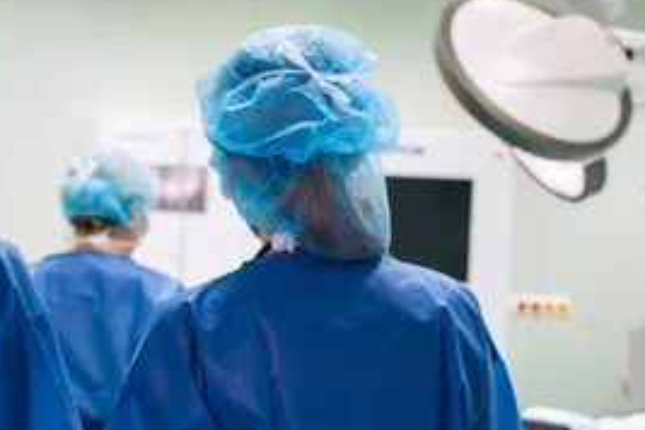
Depth to the spot at pixel (x=353, y=361), please.
2.9m

Guess how far the spot at pixel (x=308, y=262) is from the lens.
3.0m

Work out how far the blue hair net at pixel (x=303, y=138) is from the camera's viewpoint.
3.0m

